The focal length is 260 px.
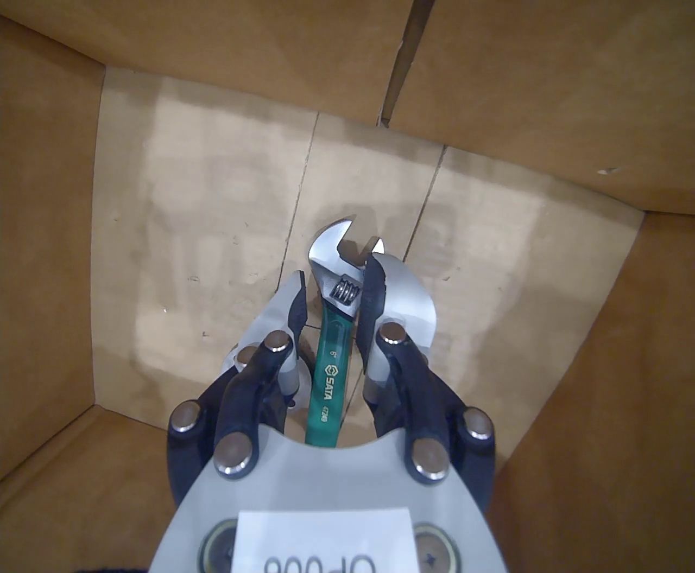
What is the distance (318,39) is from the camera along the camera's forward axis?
64 mm

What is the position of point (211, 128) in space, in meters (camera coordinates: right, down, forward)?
(-0.062, -0.074, 0.126)

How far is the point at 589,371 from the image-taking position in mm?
128

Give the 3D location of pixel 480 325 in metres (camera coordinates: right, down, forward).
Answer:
(0.080, 0.027, 0.141)

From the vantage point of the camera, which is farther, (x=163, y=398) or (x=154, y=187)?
(x=163, y=398)

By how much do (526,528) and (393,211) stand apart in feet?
0.625

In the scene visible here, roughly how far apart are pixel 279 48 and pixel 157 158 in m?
0.097

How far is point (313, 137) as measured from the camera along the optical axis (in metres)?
0.123

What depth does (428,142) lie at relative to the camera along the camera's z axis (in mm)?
120

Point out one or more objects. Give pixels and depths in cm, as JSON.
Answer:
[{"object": "green-handled wrench", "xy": [332, 357], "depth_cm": 12.5}]

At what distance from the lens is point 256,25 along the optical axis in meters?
0.064

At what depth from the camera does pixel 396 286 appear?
0.102 metres

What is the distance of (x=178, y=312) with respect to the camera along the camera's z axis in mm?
155

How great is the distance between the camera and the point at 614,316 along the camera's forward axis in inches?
4.86

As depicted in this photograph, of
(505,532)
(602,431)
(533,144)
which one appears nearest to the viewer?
(533,144)

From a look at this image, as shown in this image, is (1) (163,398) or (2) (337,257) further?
(1) (163,398)

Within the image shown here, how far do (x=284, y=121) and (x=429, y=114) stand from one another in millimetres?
68

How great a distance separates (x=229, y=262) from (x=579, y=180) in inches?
6.91
